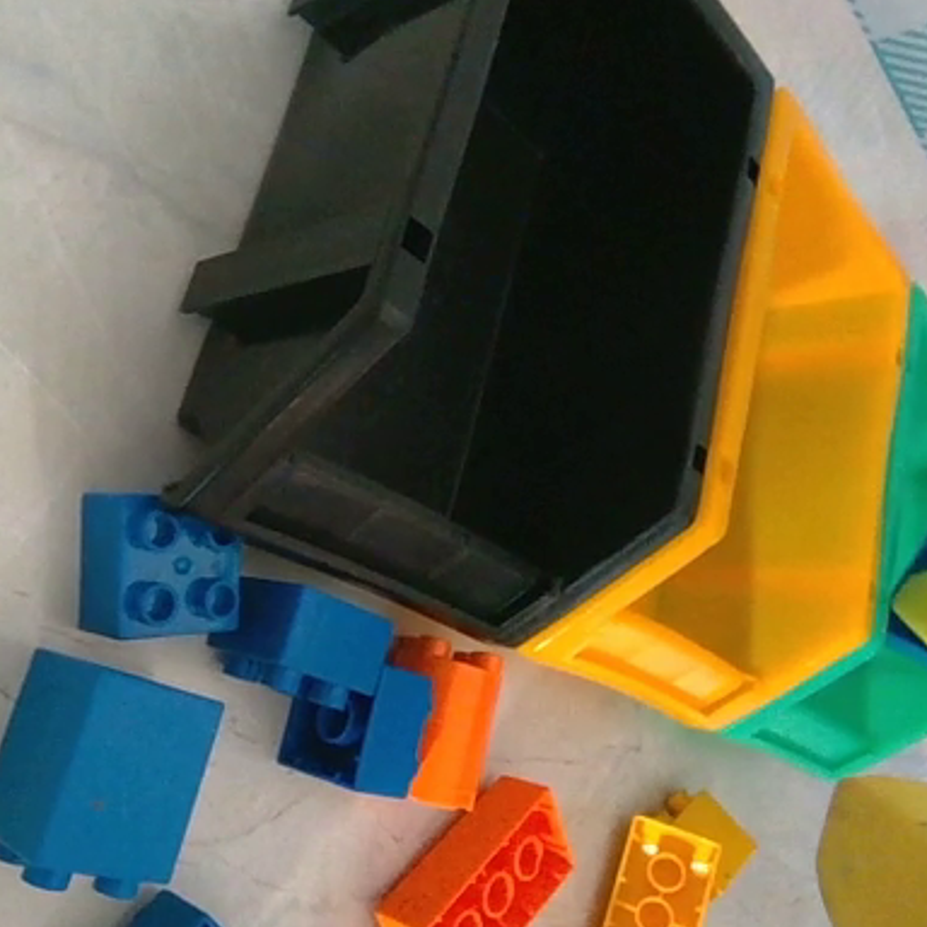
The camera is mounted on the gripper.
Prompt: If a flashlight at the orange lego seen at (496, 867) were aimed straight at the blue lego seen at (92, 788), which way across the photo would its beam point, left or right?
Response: left

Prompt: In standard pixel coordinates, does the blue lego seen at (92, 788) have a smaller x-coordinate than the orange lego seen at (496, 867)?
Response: yes

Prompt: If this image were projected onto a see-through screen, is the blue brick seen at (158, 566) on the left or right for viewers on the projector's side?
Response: left

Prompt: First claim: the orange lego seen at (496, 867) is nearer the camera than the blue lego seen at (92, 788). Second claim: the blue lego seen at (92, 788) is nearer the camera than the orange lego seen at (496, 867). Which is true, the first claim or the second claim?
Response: the second claim

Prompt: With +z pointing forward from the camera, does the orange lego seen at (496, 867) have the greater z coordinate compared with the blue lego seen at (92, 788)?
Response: yes

